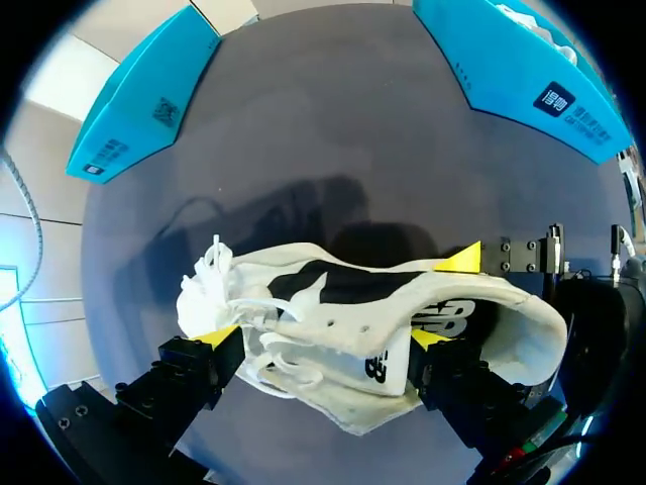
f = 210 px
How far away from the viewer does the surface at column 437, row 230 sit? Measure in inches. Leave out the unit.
6.6

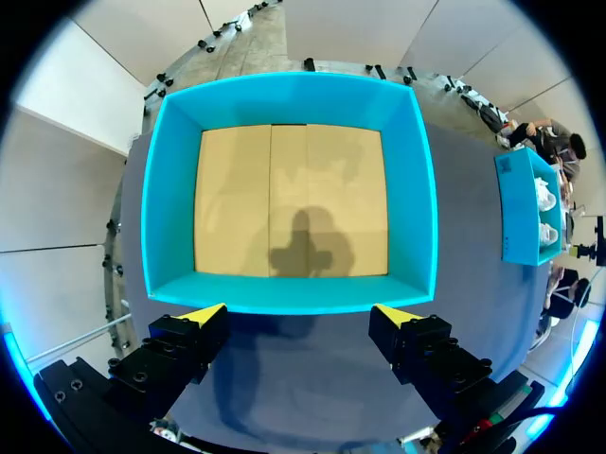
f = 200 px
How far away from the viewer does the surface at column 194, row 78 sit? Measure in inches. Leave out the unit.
45.1

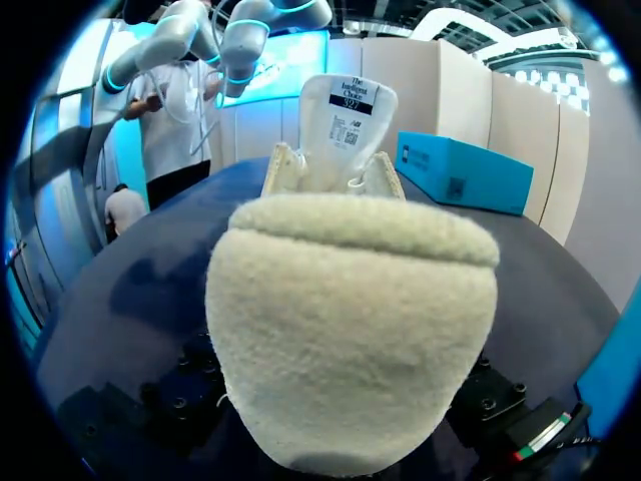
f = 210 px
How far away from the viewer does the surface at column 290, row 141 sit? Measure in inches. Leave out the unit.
70.3

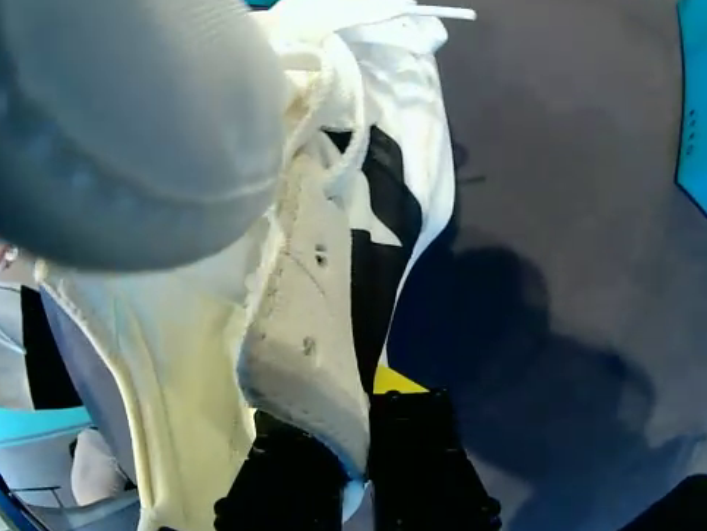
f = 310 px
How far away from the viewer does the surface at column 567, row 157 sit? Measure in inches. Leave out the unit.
6.2

